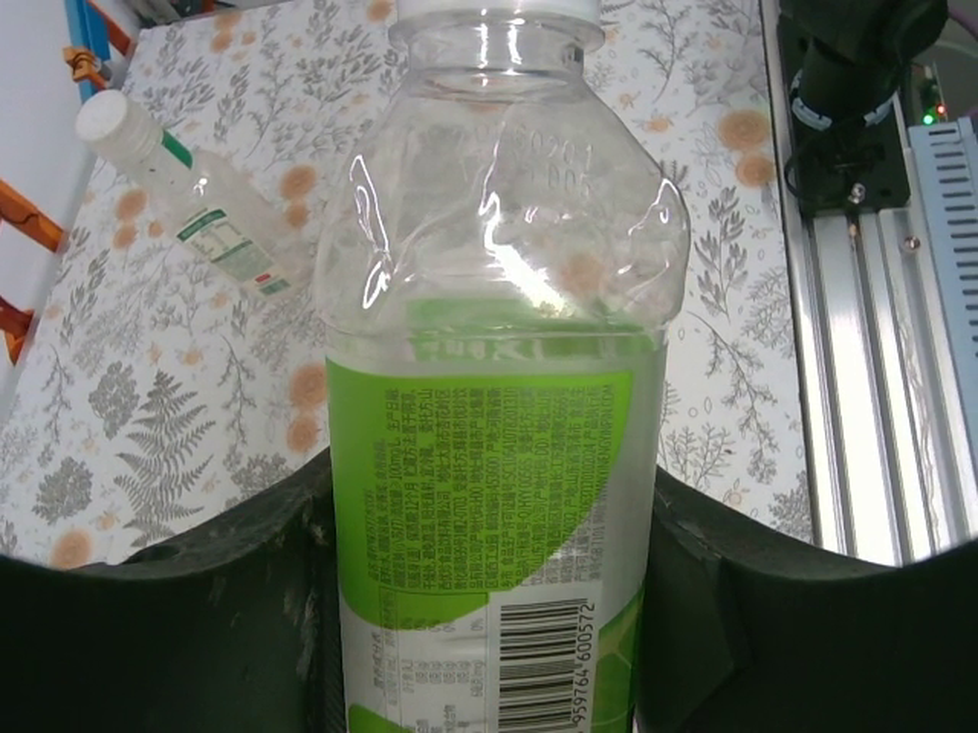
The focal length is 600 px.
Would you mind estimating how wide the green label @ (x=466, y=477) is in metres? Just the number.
0.038
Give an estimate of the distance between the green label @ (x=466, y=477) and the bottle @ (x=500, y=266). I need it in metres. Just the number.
0.028
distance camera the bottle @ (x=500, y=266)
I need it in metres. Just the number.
0.078
